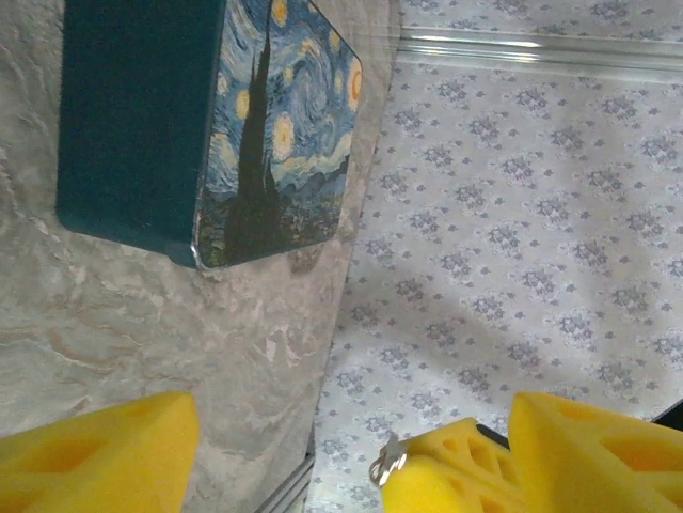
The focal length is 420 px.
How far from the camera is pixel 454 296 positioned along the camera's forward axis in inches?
26.95

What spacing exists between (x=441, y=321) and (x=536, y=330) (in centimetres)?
14.6

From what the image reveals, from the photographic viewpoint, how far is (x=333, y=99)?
0.258 metres

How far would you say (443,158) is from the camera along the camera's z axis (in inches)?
27.96

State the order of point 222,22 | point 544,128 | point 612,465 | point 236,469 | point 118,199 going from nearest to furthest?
point 612,465 → point 222,22 → point 118,199 → point 236,469 → point 544,128

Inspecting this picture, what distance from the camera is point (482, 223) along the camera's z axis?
685 mm

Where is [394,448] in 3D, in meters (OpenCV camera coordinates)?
(0.014, 0.055, 0.120)

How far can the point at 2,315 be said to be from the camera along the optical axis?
0.549ft

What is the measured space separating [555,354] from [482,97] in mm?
432

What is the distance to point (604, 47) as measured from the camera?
24.89 inches

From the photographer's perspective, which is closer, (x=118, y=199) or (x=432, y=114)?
(x=118, y=199)

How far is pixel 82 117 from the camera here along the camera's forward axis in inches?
6.63

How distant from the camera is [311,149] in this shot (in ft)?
0.791

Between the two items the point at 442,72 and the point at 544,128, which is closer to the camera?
the point at 544,128

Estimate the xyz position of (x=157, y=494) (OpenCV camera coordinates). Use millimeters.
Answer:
(-34, 43, 75)

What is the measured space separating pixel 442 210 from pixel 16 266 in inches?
24.24

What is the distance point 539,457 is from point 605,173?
2.280 ft
